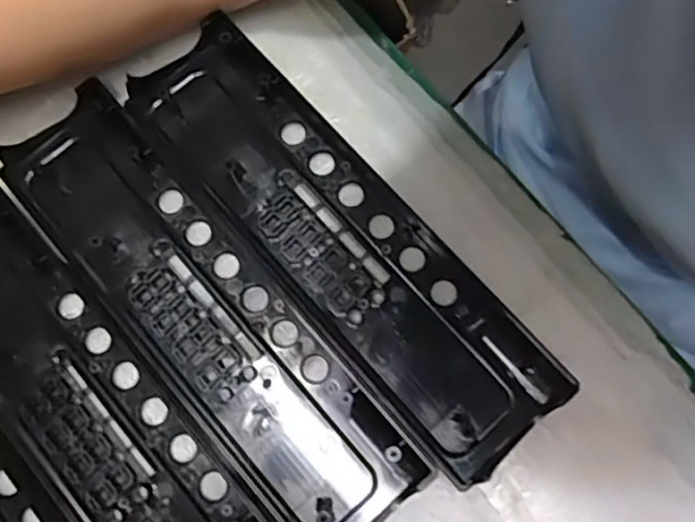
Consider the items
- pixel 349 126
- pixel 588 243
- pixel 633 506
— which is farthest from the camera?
pixel 588 243

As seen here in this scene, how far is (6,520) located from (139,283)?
11.9 cm

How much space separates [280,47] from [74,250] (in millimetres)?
147

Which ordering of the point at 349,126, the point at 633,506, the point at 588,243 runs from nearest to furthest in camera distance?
the point at 633,506
the point at 349,126
the point at 588,243

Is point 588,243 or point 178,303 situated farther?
point 588,243

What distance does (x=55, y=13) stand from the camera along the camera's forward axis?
260 mm

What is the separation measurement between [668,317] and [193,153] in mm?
313

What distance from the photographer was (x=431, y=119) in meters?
0.313

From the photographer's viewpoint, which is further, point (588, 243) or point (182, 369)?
point (588, 243)

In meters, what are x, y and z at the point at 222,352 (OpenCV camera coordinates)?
(-0.058, 0.042, 0.289)

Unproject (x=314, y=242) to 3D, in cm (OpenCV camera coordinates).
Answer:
(-1.6, -0.9, 29.8)

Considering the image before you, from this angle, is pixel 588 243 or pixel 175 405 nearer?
pixel 175 405

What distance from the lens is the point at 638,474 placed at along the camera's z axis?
0.276 meters

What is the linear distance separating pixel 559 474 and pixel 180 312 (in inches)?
7.43

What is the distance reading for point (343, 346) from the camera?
0.283 m

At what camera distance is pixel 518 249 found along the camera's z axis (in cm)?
29.7

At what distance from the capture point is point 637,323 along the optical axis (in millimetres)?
294

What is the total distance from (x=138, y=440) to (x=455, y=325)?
6.10 inches

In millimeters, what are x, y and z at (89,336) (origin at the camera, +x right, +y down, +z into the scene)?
(-123, 36, 296)

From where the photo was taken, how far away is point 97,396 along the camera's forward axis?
11.39 inches

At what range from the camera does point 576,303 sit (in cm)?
29.3

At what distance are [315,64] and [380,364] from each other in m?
0.159

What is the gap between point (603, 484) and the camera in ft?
0.903
